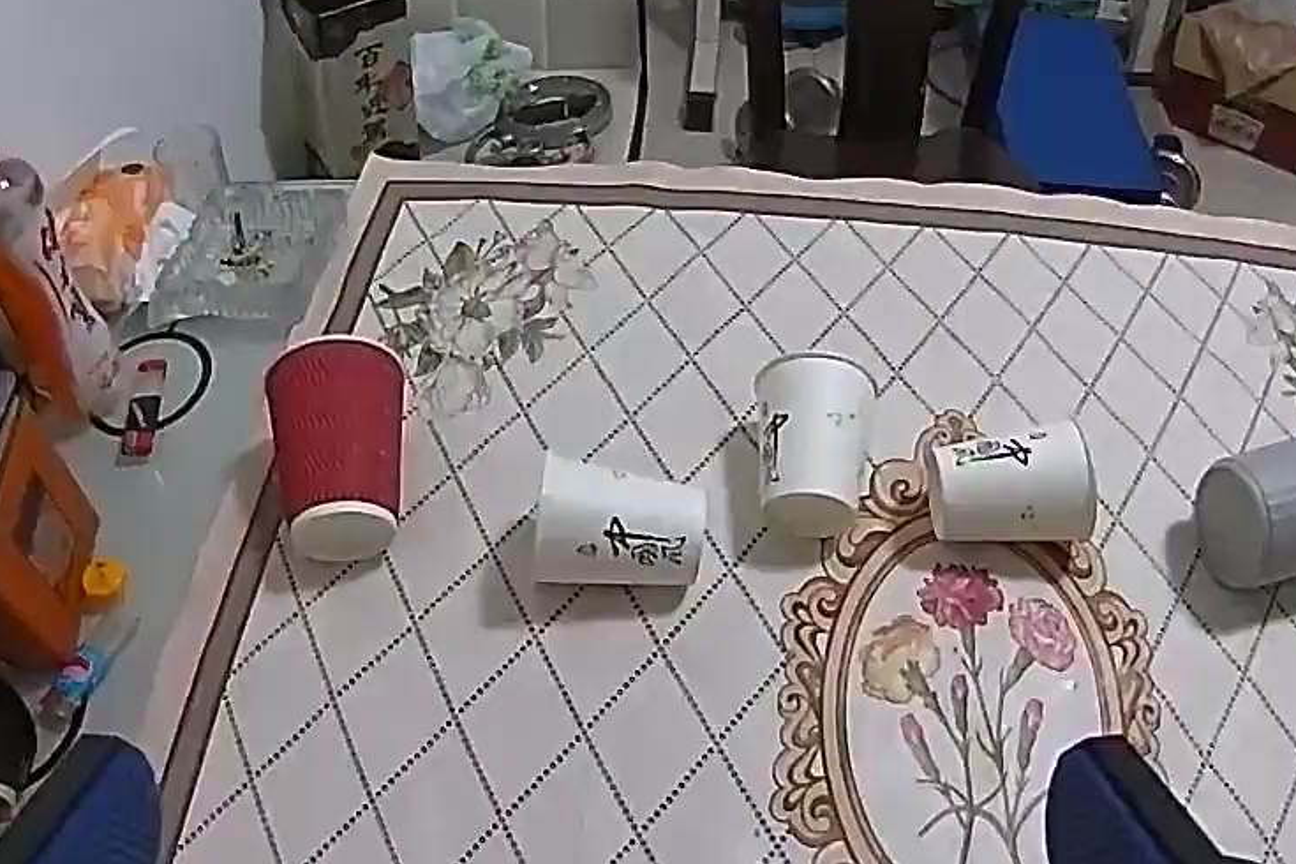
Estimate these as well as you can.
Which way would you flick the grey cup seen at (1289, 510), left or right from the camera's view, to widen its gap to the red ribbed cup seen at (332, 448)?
right

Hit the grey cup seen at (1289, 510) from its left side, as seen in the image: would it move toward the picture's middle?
no

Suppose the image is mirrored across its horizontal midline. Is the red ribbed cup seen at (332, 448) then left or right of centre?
left

